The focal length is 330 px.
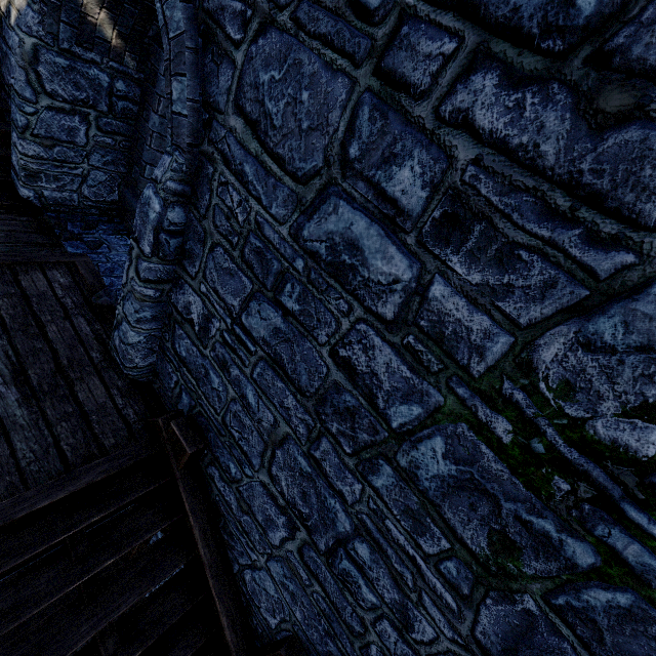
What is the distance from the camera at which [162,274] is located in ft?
9.75

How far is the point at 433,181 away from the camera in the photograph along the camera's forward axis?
1.53m

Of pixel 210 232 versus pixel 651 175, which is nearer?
pixel 651 175

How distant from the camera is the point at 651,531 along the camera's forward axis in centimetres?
129

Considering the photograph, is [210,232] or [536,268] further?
[210,232]

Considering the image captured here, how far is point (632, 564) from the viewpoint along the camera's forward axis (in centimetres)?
134

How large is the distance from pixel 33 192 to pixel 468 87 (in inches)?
231

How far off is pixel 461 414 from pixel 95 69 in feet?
18.7

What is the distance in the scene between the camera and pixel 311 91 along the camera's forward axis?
1.83 meters

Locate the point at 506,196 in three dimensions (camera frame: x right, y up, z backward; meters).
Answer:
(0.75, 0.55, -1.37)

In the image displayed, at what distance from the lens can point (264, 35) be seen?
1.95 meters

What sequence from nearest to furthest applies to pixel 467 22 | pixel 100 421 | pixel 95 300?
1. pixel 467 22
2. pixel 100 421
3. pixel 95 300

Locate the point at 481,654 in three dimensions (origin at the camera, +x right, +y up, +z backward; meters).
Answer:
(0.86, -1.84, -1.85)

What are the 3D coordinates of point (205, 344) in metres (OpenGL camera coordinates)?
(-1.10, -0.15, -2.96)

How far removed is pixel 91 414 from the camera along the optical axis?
3.29 metres

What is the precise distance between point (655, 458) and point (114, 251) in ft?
20.4

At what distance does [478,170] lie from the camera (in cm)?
141

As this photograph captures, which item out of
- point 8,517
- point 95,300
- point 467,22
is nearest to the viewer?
point 467,22

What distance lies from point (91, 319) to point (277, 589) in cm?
364

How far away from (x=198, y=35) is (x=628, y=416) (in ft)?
10.7

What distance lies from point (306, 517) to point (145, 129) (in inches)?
213

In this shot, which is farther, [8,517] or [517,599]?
[8,517]

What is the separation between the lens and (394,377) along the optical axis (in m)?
1.85
